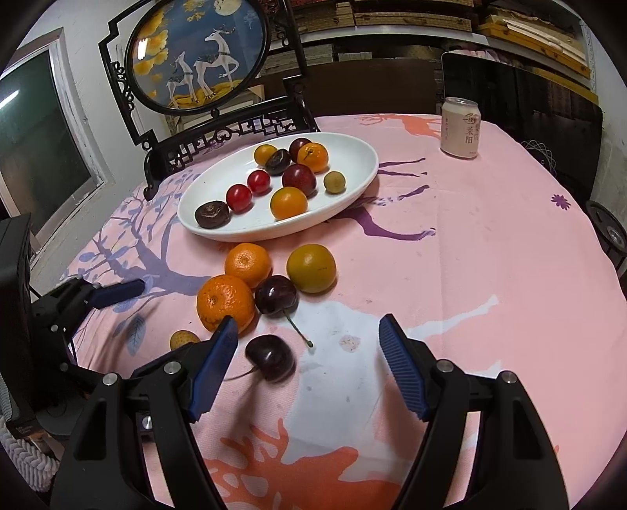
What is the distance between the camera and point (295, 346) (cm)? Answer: Around 15.6 cm.
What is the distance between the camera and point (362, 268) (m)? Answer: Around 0.194 m.
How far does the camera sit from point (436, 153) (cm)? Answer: Around 31.4 cm.
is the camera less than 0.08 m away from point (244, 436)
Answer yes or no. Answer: No.
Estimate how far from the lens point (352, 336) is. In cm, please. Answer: Around 15.3 cm.
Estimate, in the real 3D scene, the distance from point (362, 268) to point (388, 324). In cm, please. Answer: Around 8.9 cm.
